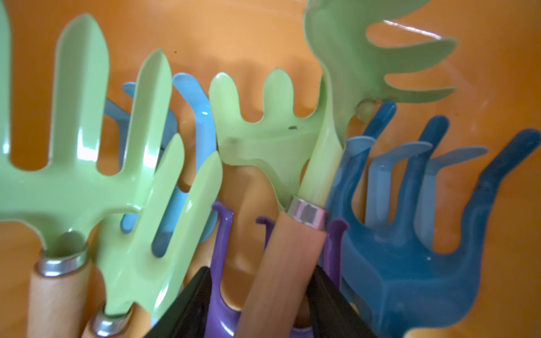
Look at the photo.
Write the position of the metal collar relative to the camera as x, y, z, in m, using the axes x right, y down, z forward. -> (0.018, 0.016, 0.073)
